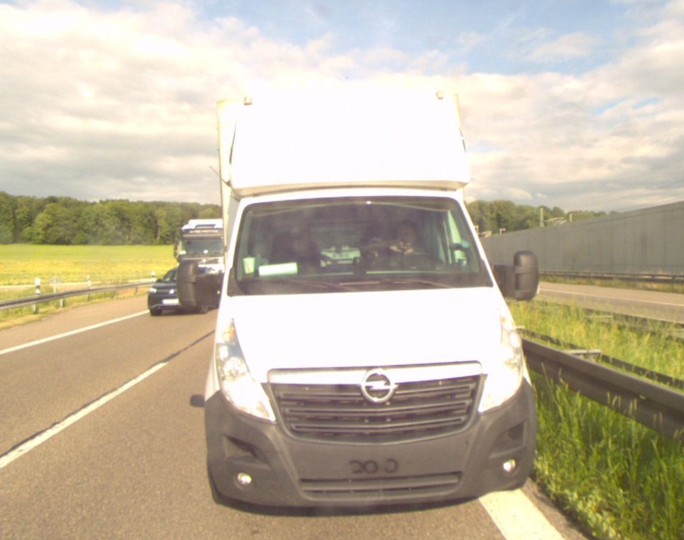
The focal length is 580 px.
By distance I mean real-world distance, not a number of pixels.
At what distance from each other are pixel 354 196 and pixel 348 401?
1784 millimetres

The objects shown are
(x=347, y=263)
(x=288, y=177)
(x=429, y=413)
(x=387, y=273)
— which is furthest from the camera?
(x=347, y=263)

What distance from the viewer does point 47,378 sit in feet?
29.9

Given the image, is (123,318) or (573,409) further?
(123,318)

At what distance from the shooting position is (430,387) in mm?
3072

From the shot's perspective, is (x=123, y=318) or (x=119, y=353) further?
(x=123, y=318)

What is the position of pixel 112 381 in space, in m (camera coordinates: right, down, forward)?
(-3.51, 1.69, 8.75)

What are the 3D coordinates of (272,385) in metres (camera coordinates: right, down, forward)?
(-0.38, 0.62, 3.10)

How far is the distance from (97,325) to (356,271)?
15120 mm

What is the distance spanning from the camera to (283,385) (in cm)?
305

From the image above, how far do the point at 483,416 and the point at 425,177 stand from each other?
200 centimetres

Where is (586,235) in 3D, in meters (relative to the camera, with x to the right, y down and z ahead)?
(22.92, -3.27, 54.86)

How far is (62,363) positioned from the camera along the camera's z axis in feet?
34.9

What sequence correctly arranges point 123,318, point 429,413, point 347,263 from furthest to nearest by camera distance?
point 123,318, point 347,263, point 429,413

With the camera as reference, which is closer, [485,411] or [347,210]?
[485,411]

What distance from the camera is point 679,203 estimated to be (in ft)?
133

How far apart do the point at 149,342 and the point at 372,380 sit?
11347 millimetres

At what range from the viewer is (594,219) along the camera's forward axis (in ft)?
174

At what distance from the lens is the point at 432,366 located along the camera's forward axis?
10.3 feet

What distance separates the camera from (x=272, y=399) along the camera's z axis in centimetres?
300

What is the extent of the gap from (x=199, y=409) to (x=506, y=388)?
1.80m

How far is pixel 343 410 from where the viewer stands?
300cm

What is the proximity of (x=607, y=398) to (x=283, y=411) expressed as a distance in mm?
2347
